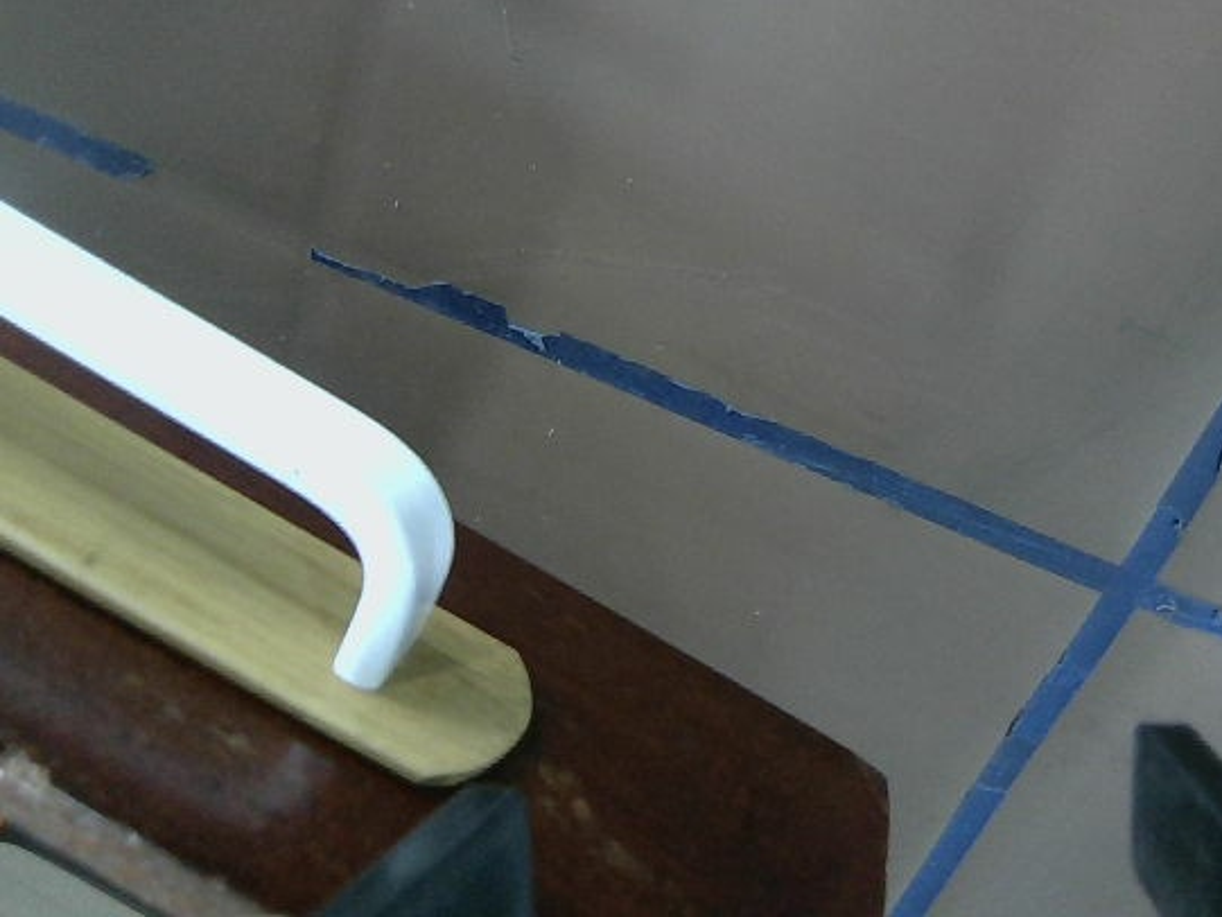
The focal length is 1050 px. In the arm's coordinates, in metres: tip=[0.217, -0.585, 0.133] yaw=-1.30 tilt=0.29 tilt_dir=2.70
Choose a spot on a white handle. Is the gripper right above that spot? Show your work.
White handle: at (73, 301)
Spot straight below the gripper: (865, 427)
Gap right in the image ≈ -0.095 m
Gap up in the image ≈ 0.073 m
Image right, in the arm's axes = (cos(yaw), sin(yaw)) = (cos(-1.30), sin(-1.30)) = (0.267, -0.964)
Image up, in the arm's axes = (-sin(yaw), cos(yaw)) = (0.964, 0.267)
Move = gap right · image right + gap up · image up = -0.095 · (0.267, -0.964) + 0.073 · (0.964, 0.267) = (0.045, 0.111) m
Goal = tip + move = (0.217, -0.585) + (0.045, 0.111) = (0.262, -0.474) m
Length of the move = √(0.045² + 0.111²) = 0.120 m
Lined up (within 0.02 m)? 0.120 ≥ 0.02, so no
